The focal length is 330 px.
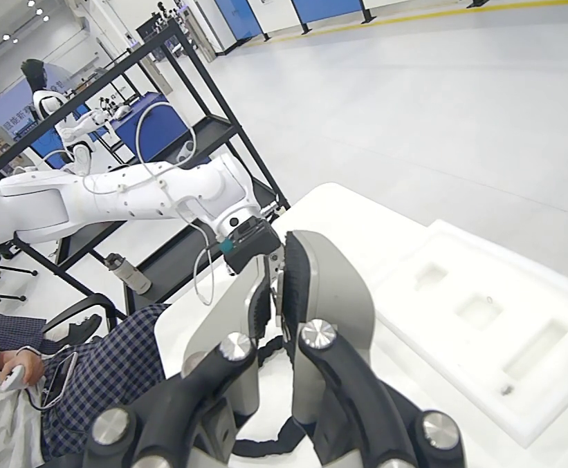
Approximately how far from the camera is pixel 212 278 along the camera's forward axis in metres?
0.843

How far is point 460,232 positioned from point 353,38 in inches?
152.51

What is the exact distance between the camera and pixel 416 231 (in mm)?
637

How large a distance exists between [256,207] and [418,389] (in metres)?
0.357

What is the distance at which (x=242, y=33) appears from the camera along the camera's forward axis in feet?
18.994

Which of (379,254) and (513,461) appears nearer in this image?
(513,461)

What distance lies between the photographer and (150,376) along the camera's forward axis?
80.6 cm

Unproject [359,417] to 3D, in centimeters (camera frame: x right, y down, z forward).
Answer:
(1.5, 3.8, 6.5)

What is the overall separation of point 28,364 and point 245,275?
3.310 feet

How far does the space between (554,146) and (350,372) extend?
5.845 ft

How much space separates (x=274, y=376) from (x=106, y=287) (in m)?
2.294

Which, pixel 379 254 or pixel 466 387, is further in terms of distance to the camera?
pixel 379 254

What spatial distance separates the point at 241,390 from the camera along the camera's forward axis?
81 mm

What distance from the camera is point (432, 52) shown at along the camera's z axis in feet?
8.387

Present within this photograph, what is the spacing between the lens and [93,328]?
1696 mm

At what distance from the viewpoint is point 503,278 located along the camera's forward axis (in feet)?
1.533

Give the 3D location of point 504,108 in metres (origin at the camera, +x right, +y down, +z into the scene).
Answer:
(1.153, -0.669, 1.700)

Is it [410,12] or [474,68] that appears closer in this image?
[474,68]

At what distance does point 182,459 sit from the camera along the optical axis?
0.195 feet

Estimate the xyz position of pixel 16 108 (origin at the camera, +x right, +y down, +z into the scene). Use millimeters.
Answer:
(-3817, -1799, 4603)

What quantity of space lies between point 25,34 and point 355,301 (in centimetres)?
782.0

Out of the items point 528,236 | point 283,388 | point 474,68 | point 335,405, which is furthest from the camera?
point 474,68

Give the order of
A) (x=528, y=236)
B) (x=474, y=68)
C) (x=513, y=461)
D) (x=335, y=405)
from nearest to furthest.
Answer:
1. (x=335, y=405)
2. (x=513, y=461)
3. (x=528, y=236)
4. (x=474, y=68)
